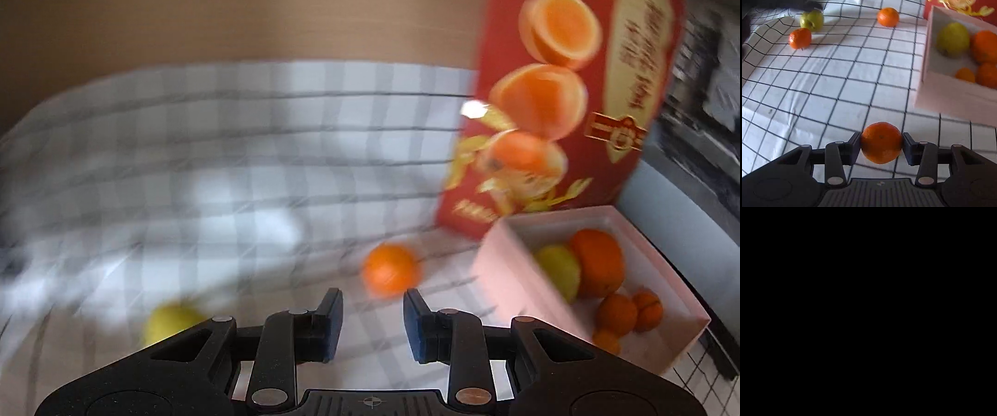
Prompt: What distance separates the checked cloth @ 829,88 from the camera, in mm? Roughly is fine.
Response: About 224 mm.

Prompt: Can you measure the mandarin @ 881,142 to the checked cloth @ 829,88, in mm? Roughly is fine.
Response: About 135 mm.

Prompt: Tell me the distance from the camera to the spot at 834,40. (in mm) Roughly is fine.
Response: About 289 mm.

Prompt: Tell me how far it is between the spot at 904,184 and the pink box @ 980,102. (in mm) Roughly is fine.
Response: About 147 mm.

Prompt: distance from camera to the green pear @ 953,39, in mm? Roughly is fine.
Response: About 207 mm.

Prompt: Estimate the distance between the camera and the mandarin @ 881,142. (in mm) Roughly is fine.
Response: About 121 mm.

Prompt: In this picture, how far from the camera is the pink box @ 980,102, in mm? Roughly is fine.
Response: About 142 mm.

